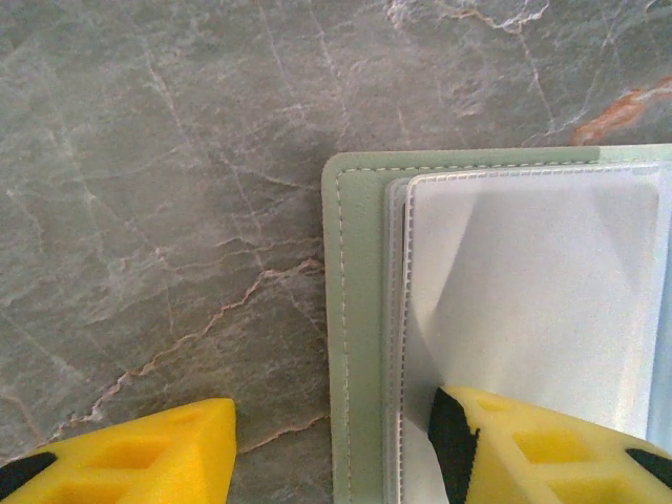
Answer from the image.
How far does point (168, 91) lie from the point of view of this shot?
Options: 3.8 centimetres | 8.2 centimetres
8.2 centimetres
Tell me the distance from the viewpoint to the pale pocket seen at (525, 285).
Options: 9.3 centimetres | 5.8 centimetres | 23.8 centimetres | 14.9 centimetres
9.3 centimetres
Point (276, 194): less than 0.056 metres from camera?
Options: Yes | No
No
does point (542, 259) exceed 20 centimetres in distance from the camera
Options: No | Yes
No
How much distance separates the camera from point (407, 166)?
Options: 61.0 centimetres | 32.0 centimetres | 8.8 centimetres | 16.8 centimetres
8.8 centimetres
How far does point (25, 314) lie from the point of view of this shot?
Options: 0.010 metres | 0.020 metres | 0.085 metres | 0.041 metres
0.085 metres
